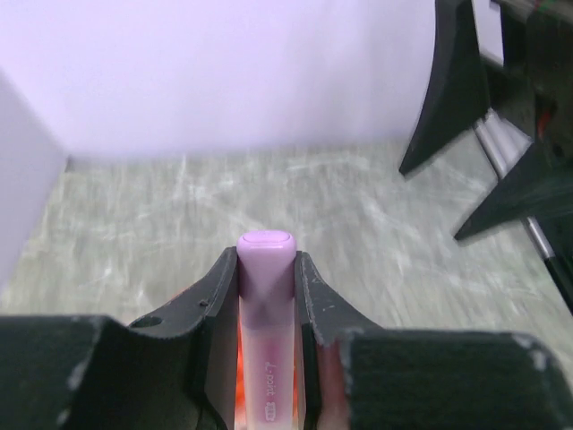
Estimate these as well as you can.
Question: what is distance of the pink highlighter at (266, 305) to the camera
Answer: 0.142 meters.

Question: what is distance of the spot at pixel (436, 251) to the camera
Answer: 0.450 meters.

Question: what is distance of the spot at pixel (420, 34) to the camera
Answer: 0.476 meters.

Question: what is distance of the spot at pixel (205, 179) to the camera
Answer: 0.560 meters.

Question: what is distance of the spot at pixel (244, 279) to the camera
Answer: 0.138 meters.

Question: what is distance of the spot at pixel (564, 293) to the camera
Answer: 0.403 meters.

